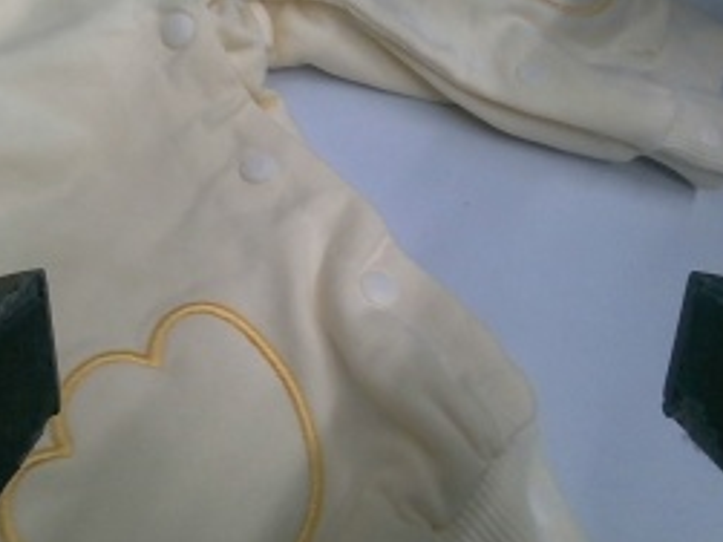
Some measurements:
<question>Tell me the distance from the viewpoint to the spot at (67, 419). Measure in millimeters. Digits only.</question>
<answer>122</answer>
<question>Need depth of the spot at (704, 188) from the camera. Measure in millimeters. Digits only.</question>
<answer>229</answer>
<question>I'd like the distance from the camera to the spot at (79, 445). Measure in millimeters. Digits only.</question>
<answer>120</answer>
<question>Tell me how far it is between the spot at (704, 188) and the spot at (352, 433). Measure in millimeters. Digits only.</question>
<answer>168</answer>
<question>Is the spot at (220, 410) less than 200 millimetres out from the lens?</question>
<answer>Yes.</answer>
